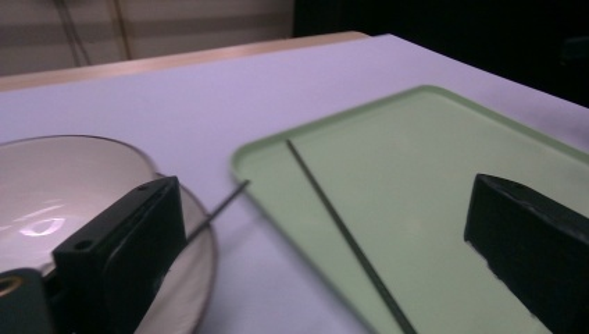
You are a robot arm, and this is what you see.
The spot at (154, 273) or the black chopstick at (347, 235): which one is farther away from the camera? The more distant is the black chopstick at (347, 235).
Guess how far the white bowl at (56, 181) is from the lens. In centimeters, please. It's roughly 18.0 centimeters from the lens.
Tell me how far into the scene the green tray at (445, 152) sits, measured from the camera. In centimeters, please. 34.7 centimeters.
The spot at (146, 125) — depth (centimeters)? The depth is 32.1 centimeters.
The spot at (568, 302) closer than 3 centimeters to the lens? no
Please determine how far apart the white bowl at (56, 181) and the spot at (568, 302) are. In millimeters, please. Around 233 millimeters, point to point.
